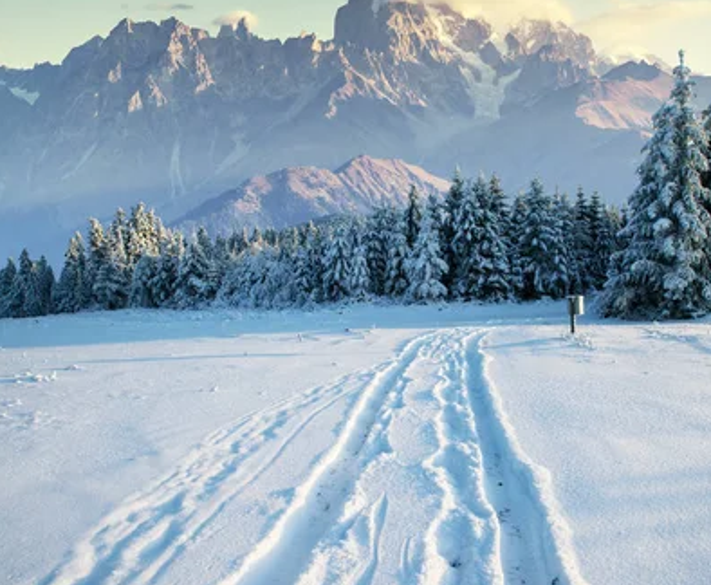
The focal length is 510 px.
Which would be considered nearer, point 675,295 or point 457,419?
point 457,419

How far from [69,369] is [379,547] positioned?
11.0 m

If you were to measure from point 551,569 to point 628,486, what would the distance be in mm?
1533

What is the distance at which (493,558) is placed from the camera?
382 centimetres

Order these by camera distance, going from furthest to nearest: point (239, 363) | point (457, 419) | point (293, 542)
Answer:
point (239, 363), point (457, 419), point (293, 542)

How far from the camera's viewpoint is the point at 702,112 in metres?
20.2

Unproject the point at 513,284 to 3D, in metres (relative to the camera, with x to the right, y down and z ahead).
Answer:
(11.85, -0.63, 37.24)

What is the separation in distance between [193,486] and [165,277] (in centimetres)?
5327

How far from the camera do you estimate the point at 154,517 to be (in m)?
4.86

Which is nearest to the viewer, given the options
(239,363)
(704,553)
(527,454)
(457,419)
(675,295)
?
(704,553)

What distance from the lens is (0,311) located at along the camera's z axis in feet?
240

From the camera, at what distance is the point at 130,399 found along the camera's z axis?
9.28 meters

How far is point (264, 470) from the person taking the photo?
5.73 metres

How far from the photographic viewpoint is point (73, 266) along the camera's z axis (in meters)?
63.9

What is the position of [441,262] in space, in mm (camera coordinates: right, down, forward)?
(6343, -2206, 36795)

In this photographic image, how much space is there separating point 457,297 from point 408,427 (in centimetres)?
3138

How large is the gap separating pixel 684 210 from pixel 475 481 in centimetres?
1831

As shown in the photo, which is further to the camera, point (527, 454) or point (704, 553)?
point (527, 454)

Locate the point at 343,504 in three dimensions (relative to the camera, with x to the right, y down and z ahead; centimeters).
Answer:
(-9, 196, 485)

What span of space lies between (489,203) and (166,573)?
37009 millimetres

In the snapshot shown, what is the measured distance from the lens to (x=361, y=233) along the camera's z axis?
4358 cm

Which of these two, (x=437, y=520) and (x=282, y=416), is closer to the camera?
(x=437, y=520)

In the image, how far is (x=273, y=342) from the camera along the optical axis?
16461mm
